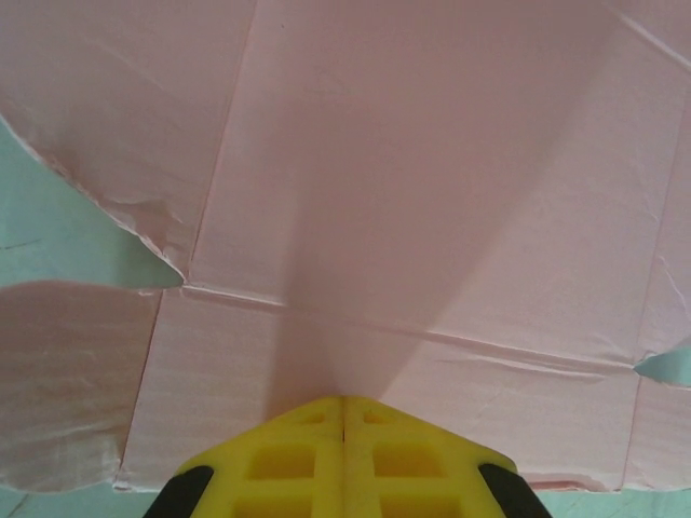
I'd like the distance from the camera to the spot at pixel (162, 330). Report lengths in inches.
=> Looks like 3.1 inches.
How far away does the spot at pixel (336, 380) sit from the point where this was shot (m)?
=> I'd say 0.095 meters.
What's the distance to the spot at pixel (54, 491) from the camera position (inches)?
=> 2.9 inches from the camera.
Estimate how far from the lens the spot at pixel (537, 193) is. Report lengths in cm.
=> Approximately 11.6 centimeters.
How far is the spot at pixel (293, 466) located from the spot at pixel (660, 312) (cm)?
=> Close to 13.6 centimeters.
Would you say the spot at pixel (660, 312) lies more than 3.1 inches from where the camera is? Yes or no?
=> Yes.
